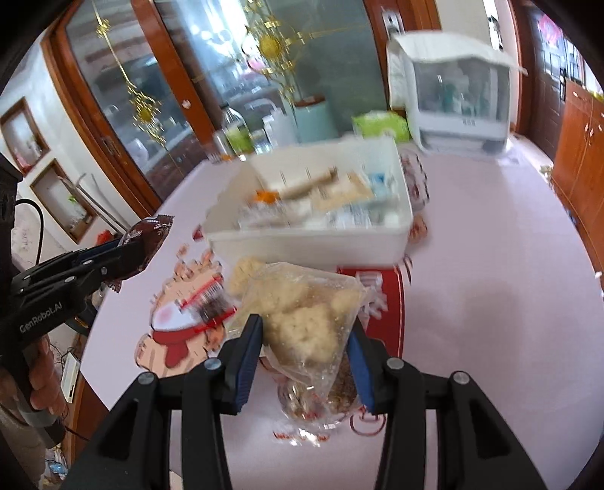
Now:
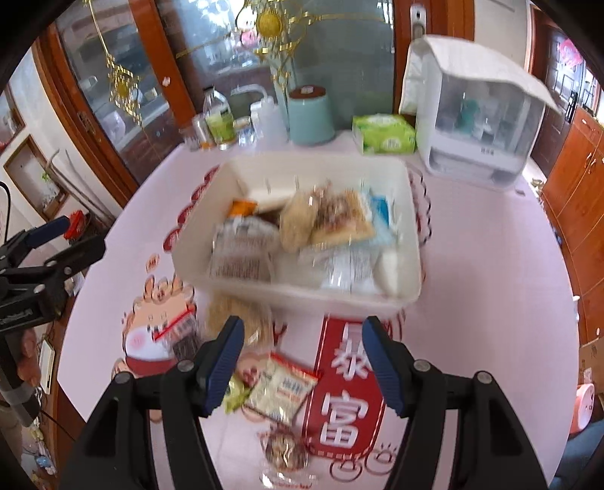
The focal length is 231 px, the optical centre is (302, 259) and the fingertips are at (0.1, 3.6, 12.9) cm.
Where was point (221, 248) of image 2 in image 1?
[245, 221]
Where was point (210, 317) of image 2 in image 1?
[234, 277]
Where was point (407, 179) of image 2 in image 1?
[397, 152]
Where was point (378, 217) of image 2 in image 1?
[376, 185]
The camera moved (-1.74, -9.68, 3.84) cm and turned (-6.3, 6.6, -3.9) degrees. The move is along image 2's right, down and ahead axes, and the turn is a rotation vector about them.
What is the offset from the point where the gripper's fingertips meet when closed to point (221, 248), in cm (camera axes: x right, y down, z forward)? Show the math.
In image 1: (245, 221)
Lens distortion: small
With the camera's turn undone = (245, 221) rotated by (6.3, -6.6, 3.9) degrees = (218, 187)
Disparity in y = 187 − 248 = -61 px
Pixels from centre = 187 − 259 = -72 px
Depth = (focal length × move down − pixels from centre × move ahead) / disparity = (231 × (-9.68) − (-72) × 3.84) / (-61) = (-2236.08 − (-276.48)) / (-61) = -1959.6 / (-61) = 32.1 cm
Right of the camera ≈ -11.9 cm
Down from the camera ≈ -1.5 cm
From the fingertips = (right, down, depth) − fingertips = (-11.9, -1.5, 32.1) − (0.1, 3.6, 12.9) = (-12.0, -5.1, 19.2) cm
If I closed now, would that point be between the fingertips? no
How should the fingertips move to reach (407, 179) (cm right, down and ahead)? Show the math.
In image 1: (397, 152)
Lens distortion: too large to triangulate
Estimated depth ≈ 29.3 cm
Right of the camera ≈ 15.1 cm
Down from the camera ≈ -11.5 cm
From the fingertips = (right, down, depth) − fingertips = (15.1, -11.5, 29.3) − (0.1, 3.6, 12.9) = (15.0, -15.1, 16.4) cm
If I closed now, would that point be between the fingertips? no
